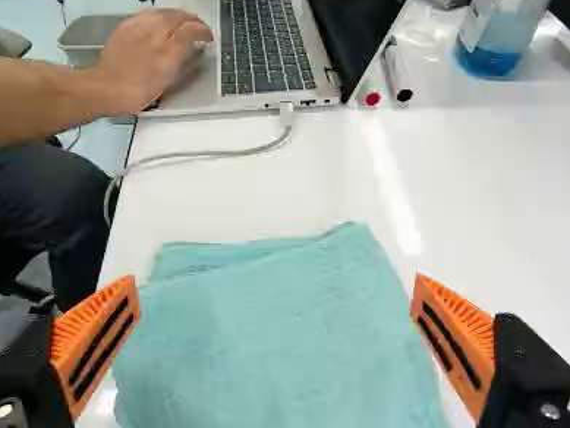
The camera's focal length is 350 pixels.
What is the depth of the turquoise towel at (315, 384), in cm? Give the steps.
True size ≈ 18.3 cm
Endpoints: (117, 384), (435, 384)
Size in the image = 435 - 117 = 318 px
Distance from the camera = focal length · true size / size in the image = 350 · 18.3 / 318 = 20.1 cm
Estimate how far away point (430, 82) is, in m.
0.405
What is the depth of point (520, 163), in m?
0.326
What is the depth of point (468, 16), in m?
0.403
